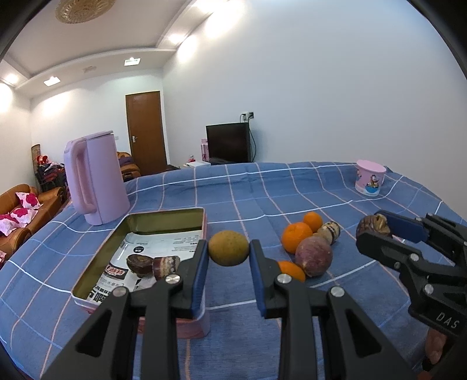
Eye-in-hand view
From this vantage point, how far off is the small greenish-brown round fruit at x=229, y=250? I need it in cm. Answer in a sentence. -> The distance between the lens and the small greenish-brown round fruit at x=229, y=250 is 10.7 centimeters.
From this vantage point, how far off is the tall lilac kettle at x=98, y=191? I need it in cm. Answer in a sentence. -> The distance between the lens and the tall lilac kettle at x=98, y=191 is 32.9 centimeters.
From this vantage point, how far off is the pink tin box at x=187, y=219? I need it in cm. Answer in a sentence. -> The distance between the lens and the pink tin box at x=187, y=219 is 30.1 centimeters.
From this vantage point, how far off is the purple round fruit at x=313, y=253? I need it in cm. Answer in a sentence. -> The distance between the lens and the purple round fruit at x=313, y=253 is 18.0 centimeters.
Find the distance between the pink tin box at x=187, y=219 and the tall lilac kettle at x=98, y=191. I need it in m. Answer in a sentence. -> The pink tin box at x=187, y=219 and the tall lilac kettle at x=98, y=191 sit about 0.234 meters from each other.
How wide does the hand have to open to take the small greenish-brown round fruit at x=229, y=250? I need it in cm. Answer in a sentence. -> The estimated width of the small greenish-brown round fruit at x=229, y=250 is 2.6 centimeters.
